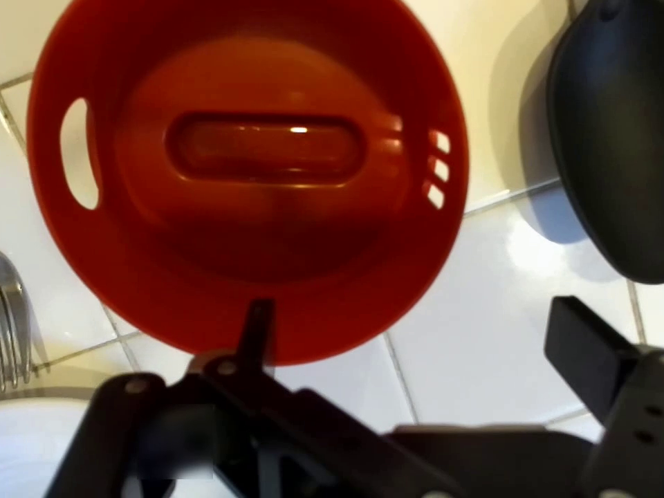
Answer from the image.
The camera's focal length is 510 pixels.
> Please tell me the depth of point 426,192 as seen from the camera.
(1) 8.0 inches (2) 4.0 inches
1
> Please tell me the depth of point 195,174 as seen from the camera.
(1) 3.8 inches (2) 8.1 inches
2
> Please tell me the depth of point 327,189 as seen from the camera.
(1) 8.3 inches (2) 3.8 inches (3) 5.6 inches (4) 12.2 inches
1
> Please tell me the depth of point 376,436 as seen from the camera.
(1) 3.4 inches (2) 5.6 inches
1
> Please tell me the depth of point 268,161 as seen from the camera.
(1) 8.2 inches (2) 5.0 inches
1
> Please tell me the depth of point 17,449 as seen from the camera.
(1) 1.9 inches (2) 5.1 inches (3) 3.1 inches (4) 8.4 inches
4
